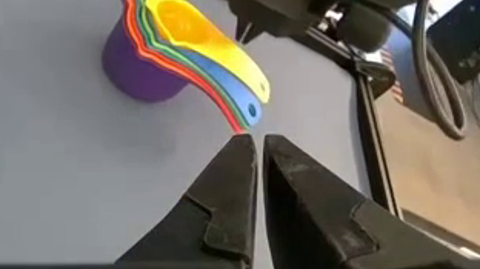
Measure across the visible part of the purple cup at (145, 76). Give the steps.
True size ≈ 7.1 cm
Edges: (108, 37), (166, 99)
Size in the image = sqrt((166 - 108)^2 + (99 - 37)^2) = 85 px
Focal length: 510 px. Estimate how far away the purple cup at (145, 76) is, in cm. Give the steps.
Distance = focal length * true size / size in the image = 510 * 7.1 / 85 = 42.6 cm
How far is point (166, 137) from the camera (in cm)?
42.4
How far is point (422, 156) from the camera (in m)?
2.50
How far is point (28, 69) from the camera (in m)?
0.38
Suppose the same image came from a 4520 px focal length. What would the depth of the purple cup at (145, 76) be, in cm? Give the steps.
Distance = focal length * true size / size in the image = 4520 * 7.1 / 85 = 377.6 cm
